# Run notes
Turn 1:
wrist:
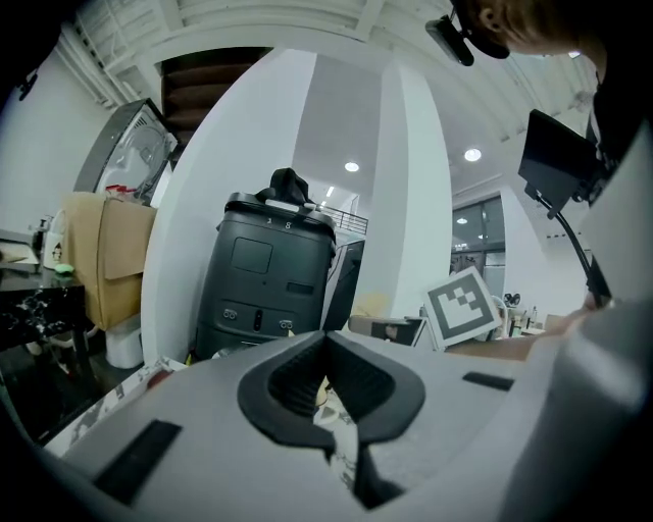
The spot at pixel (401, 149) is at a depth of 43 cm.
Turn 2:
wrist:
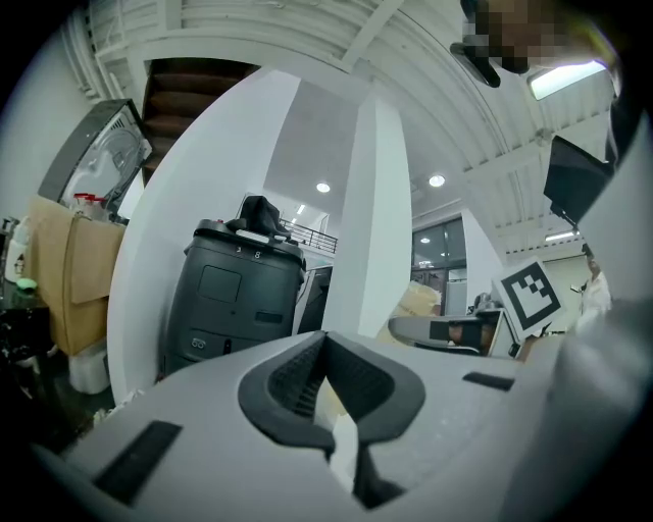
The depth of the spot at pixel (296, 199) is 607 cm.
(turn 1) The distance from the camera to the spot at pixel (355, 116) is 315 cm.
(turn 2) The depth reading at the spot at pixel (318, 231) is 703 cm.
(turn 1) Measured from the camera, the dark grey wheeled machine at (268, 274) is 58 cm away.
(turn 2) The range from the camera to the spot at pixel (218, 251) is 53 cm.
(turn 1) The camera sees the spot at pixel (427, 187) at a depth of 40 cm.
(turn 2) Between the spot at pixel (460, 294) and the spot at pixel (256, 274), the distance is 614 cm.
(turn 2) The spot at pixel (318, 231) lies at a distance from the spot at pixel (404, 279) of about 669 cm.
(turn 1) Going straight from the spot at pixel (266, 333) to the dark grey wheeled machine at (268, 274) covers 24 cm.
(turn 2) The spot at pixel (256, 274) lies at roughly 59 cm from the camera.
